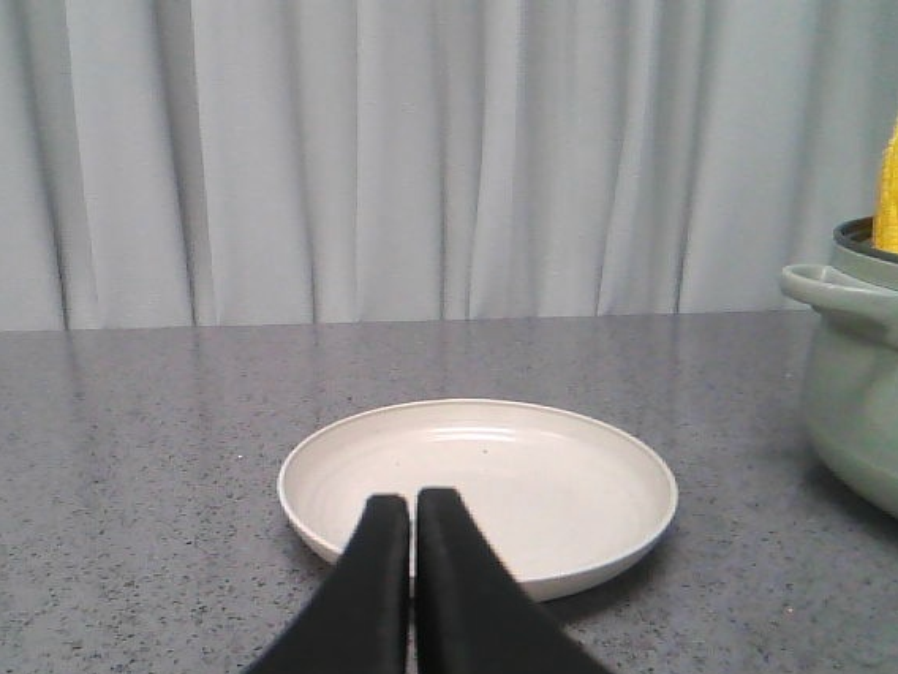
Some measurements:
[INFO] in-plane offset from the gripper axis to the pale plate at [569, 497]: Right by 89 millimetres, down by 153 millimetres.
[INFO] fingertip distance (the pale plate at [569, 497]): 310 millimetres.
